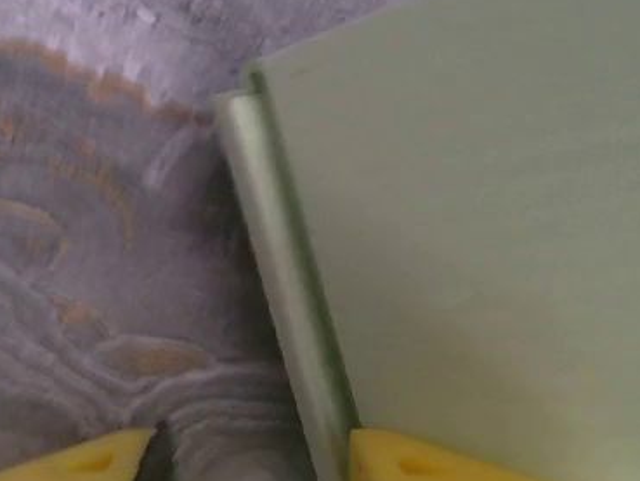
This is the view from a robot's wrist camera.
[request] Based on this wrist cam shot, is the paper box @ (x=547, y=195) left of where the TCP is now? Return a boolean.
[reply] False
[request] Camera frame question: should the TCP go up or down to point at the paper box @ (x=547, y=195)?
[reply] up
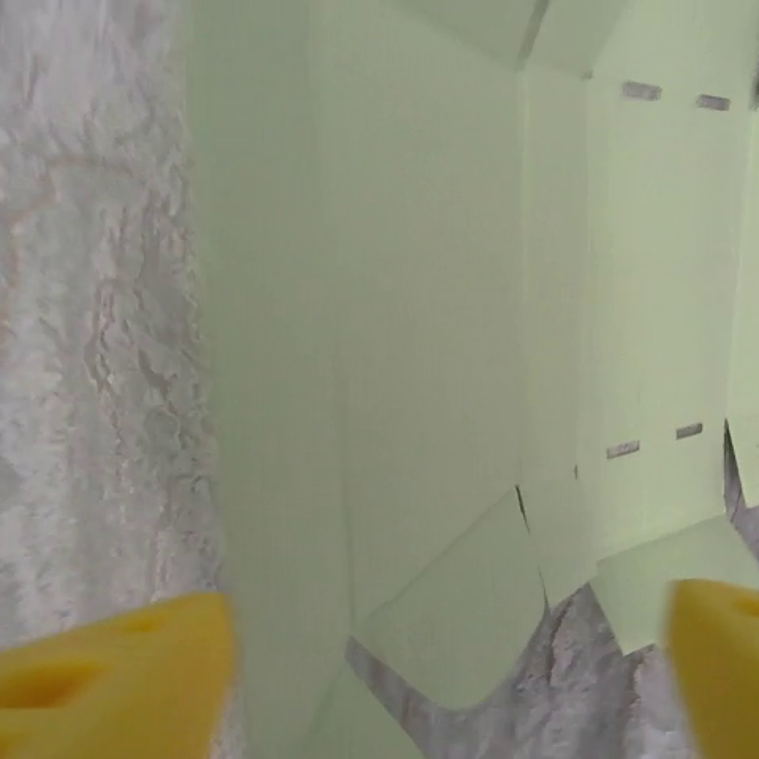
[request] Camera frame question: should the TCP go up or down to point at the paper box @ (x=438, y=285)?
[reply] up
